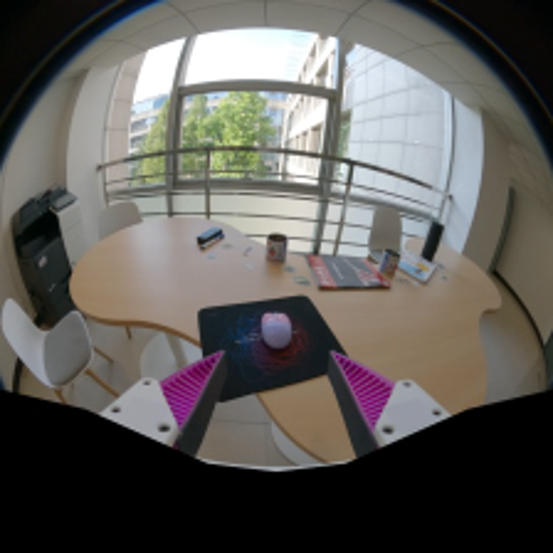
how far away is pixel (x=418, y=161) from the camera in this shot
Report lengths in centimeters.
It's 199.7 cm away.
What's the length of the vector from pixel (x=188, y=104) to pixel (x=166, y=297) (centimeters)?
Around 193.1 cm, point to point.
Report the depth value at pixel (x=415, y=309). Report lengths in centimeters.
58.9 cm from the camera.
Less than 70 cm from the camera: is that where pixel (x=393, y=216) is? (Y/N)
N
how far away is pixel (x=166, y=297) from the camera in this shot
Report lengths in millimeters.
Around 540 mm.
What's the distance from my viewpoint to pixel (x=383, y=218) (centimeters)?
It's roughly 158.5 cm from the lens.
